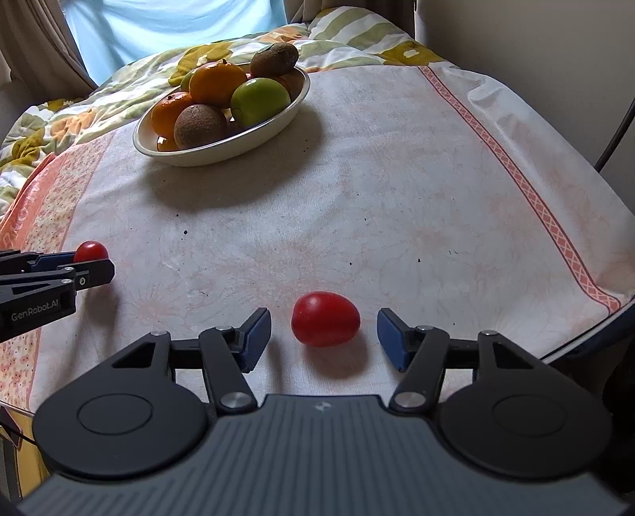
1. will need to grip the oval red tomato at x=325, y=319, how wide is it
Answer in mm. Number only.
36
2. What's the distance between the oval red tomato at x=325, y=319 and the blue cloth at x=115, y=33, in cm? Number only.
181.0
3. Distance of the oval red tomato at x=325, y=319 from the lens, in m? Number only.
0.147
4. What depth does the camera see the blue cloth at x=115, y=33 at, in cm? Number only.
97.8
